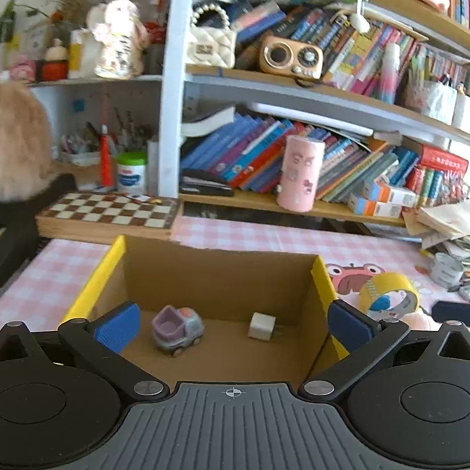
Using a camera-centered coordinate system with x right, y forward, z up, where is the yellow tape roll, in centimetres?
(20.8, 37.2, -7.4)
How many centimetres is the pink cylinder from the camera along each axis? The axes are x right, y forward, z up; give signed x, y, z.
(14.7, 59.5, 16.6)
